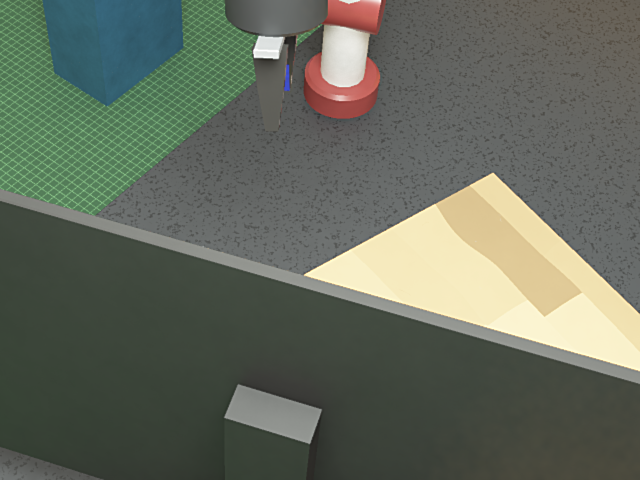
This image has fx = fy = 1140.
3D dist the point at 238,98 to the point at 303,400: 62 centimeters.
the point at 135,49 depth estimate: 235 centimeters.
3D distance between the point at 203,23 and the point at 135,49: 26 centimeters.
the point at 238,98 distance from viewpoint: 127 centimeters.
shallower of the point at 203,23 and the point at 303,400: The point at 303,400.
farthest of the point at 139,375 and the point at 617,376: The point at 139,375.
the point at 472,325 z-depth: 61 centimeters.
